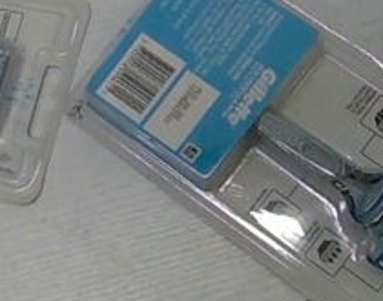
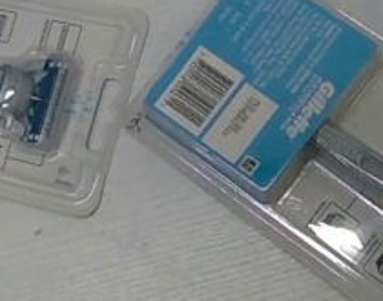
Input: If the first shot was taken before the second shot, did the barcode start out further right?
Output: no
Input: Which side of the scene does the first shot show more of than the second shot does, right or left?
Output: right
